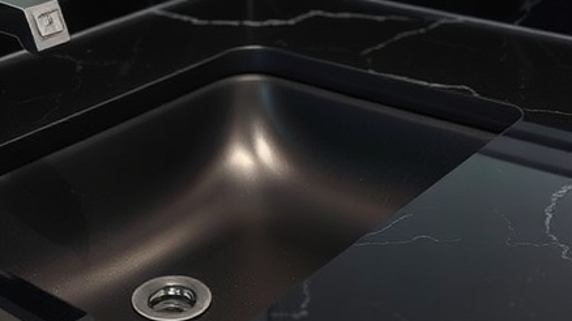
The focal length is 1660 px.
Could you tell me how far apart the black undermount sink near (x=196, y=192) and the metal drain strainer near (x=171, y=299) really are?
Looks like 0.17 m.
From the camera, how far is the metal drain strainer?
It's 1.17 m away.
